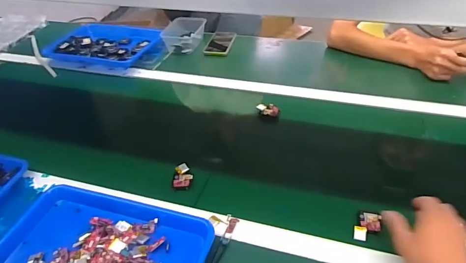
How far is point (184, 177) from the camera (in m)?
0.683
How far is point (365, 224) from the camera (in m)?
0.573
